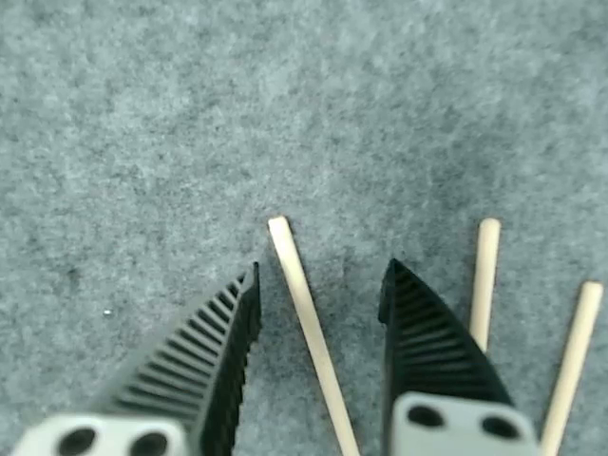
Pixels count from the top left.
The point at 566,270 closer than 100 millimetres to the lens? nope
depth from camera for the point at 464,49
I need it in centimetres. ~11.9 centimetres
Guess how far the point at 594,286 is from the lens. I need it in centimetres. ~13.5 centimetres
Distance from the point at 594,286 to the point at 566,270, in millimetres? ~10 millimetres
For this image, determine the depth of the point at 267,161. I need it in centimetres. ~12.6 centimetres
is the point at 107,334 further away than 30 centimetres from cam nope
